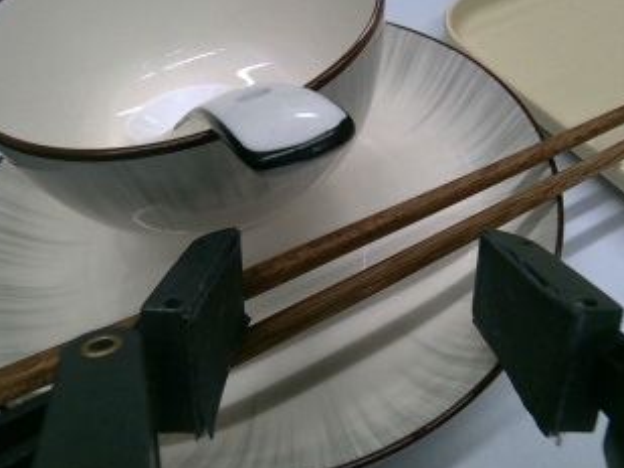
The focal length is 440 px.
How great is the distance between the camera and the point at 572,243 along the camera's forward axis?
0.147 meters

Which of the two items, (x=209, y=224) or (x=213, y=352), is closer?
(x=213, y=352)

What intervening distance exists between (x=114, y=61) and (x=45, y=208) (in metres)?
0.058

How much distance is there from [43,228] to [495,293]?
147 millimetres

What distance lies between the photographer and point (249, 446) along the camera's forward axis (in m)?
0.109

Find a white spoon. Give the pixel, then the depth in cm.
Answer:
(277, 120), 6.5 cm

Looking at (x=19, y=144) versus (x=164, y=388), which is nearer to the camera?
(x=164, y=388)

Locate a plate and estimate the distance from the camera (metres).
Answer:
(17,287), 0.137 metres

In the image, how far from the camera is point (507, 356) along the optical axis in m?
0.082

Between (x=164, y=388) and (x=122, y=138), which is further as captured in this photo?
(x=122, y=138)

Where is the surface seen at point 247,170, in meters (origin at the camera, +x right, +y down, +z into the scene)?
(-0.014, -0.014, 0.096)

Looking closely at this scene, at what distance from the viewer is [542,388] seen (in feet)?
0.234

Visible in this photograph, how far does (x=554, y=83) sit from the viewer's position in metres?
0.190

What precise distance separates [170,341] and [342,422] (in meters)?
0.058

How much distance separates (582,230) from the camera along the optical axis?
14.9cm

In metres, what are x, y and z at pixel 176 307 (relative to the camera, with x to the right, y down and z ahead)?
(-0.021, 0.011, 0.068)

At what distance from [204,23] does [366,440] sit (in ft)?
0.484

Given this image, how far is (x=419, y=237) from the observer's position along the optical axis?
14.8 centimetres

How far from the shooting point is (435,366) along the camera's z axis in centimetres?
11.1
